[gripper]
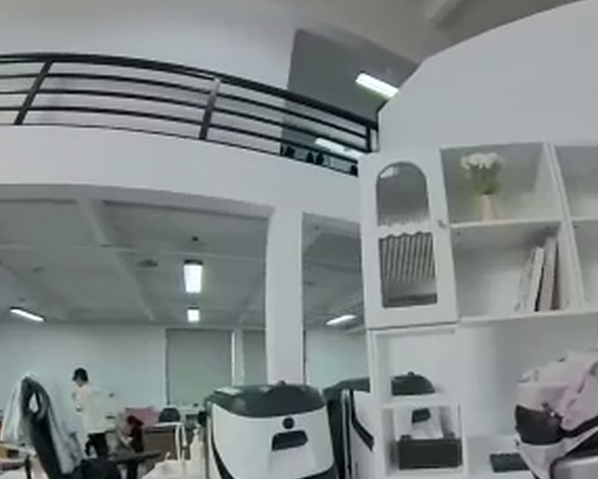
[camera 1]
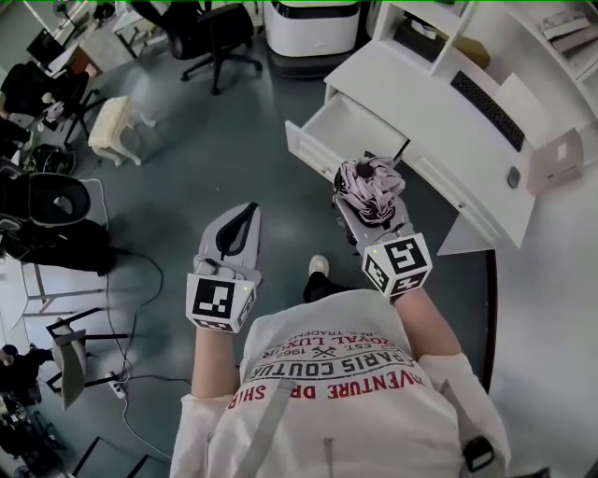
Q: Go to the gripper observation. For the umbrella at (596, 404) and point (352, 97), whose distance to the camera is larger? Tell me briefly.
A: The farther one is point (352, 97).
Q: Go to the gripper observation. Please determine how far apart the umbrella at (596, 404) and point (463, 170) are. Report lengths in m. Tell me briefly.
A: 1.130 meters or so.
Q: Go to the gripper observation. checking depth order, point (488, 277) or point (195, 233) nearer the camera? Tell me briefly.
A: Closer: point (488, 277)
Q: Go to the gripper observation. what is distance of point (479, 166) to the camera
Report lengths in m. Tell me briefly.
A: About 1.012 meters.
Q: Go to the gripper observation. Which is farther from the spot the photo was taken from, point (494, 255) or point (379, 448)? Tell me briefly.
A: Point (494, 255).
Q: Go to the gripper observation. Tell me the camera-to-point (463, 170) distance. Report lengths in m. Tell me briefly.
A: Estimated at 1.101 meters.
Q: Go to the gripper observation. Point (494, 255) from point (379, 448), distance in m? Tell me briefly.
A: 0.870 meters or so.
